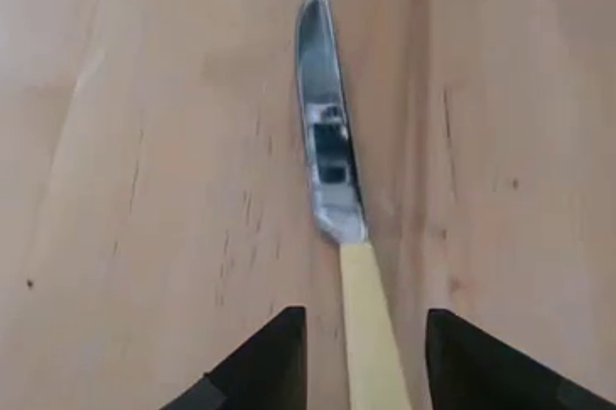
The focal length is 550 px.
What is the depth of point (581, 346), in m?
0.165
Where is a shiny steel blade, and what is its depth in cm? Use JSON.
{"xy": [326, 122], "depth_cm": 18.6}
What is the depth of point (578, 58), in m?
0.205
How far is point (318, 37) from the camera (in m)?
0.204
